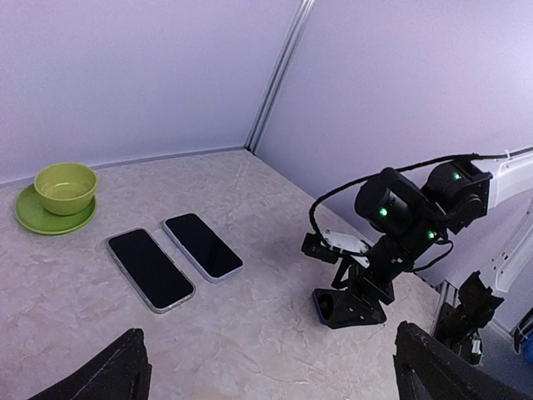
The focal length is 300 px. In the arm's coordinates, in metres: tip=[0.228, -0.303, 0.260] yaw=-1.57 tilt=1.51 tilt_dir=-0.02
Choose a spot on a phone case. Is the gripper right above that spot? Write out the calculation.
Phone case: at (152, 307)
Spot straight below the gripper: below the image
Gap right in the image ≈ -0.074 m
Gap up in the image ≈ 0.178 m
Image right, in the arm's axes = (cos(yaw), sin(yaw)) = (cos(-1.57), sin(-1.57)) = (0.001, -1.000)
Image up, in the arm's axes = (-sin(yaw), cos(yaw)) = (1.000, 0.001)
Move = gap right * image right + gap up * image up = -0.074 * (0.001, -1.000) + 0.178 * (1.000, 0.001) = (0.178, 0.074) m
Target = tip + move = (0.228, -0.303) + (0.178, 0.074) = (0.406, -0.229) m
Length of the move = sqrt(0.178^2 + 0.074^2) = 0.193 m
Lined up (within 0.02 m)? 0.193 >= 0.02, so no
